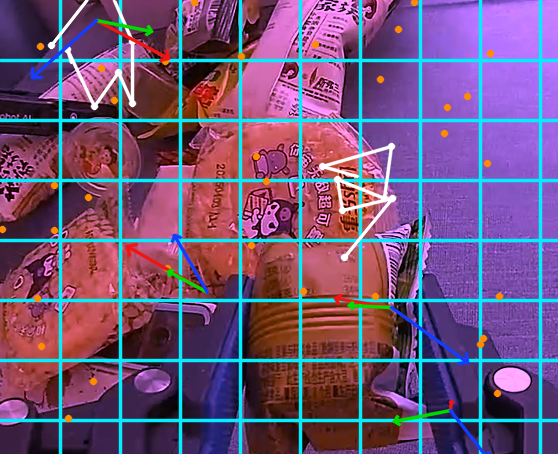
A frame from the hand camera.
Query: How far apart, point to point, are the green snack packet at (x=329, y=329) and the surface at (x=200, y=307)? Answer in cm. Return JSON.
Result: {"estimate_cm": 10.7}
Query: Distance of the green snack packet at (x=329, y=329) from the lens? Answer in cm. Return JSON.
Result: {"estimate_cm": 9.4}
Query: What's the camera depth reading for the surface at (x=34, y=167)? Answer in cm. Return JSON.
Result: {"estimate_cm": 26.4}
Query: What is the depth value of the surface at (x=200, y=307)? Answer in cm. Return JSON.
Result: {"estimate_cm": 19.2}
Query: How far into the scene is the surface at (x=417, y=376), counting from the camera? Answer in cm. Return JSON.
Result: {"estimate_cm": 10.1}
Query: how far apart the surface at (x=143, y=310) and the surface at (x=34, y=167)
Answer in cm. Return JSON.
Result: {"estimate_cm": 13.9}
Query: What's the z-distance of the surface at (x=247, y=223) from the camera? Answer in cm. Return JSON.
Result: {"estimate_cm": 19.2}
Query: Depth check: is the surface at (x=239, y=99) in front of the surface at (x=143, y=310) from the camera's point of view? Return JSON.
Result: {"estimate": false}
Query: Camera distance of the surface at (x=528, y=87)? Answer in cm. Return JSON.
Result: {"estimate_cm": 21.6}
